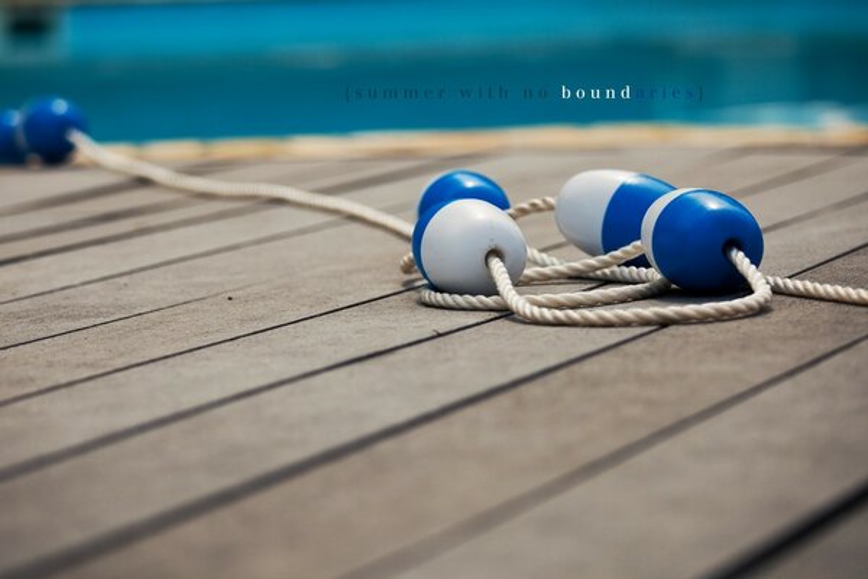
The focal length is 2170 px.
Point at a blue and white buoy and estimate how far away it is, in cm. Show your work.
Position in the image: (700, 239)
Edges: (643, 223), (761, 256)
Size in pixels = √((761 − 643)² + (256 − 223)²) = 123 px
Actual size ≈ 9.5 cm
Distance from the camera = focal length × actual size / size in pixels = 2170 × 9.5 / 123 = 167.6 cm
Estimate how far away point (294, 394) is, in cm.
149.0
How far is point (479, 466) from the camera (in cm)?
134.2
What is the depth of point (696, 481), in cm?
130.8
